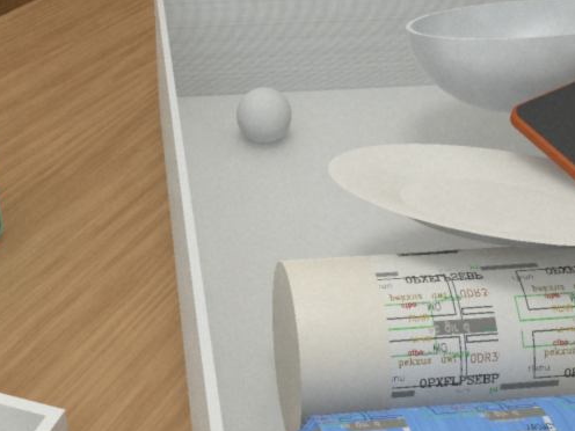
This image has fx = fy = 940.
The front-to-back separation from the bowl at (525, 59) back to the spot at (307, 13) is 21 cm.
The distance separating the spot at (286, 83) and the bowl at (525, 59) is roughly 28 cm.
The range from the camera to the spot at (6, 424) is 45 cm.
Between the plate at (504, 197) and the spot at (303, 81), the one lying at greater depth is the spot at (303, 81).
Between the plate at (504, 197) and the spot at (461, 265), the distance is 9 cm.
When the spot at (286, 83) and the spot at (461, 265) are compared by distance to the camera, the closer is the spot at (461, 265).
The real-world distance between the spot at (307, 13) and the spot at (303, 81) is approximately 6 cm.
